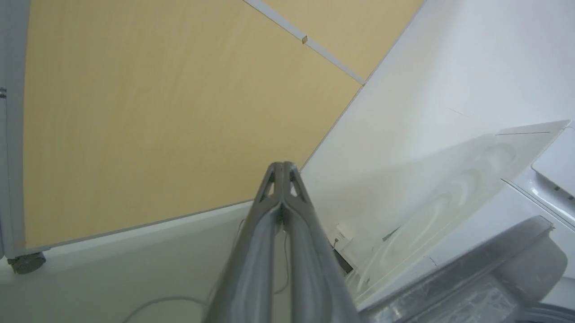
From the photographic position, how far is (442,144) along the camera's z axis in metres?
0.875

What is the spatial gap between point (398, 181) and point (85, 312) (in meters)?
1.118

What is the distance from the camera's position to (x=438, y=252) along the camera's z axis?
1.442 feet

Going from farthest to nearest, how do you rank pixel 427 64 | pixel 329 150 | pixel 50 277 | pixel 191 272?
pixel 329 150 > pixel 427 64 > pixel 191 272 > pixel 50 277

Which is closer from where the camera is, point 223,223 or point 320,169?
point 223,223

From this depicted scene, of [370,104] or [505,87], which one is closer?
[505,87]

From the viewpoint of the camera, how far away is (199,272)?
28.67 inches

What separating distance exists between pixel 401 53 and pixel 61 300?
4.619 feet

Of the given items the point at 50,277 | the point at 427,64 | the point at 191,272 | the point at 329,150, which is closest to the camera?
the point at 50,277

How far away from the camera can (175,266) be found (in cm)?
70.3

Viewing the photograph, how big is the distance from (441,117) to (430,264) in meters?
0.665

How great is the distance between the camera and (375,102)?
1022mm

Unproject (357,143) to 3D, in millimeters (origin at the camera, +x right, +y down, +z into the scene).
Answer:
(350, -59, 1069)

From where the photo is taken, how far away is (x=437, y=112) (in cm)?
88.8

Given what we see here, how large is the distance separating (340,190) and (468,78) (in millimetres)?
711

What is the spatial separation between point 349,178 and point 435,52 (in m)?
0.659

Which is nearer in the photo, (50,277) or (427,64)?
(50,277)

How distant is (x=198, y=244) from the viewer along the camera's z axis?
809 millimetres

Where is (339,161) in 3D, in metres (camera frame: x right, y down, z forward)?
(0.272, 0.032, 1.121)

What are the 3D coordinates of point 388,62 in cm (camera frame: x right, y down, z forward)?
(47.2, -42.9, 99.6)

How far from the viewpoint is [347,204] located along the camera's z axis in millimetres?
1096

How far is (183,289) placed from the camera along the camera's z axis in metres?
0.659

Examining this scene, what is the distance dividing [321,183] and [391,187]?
346 mm
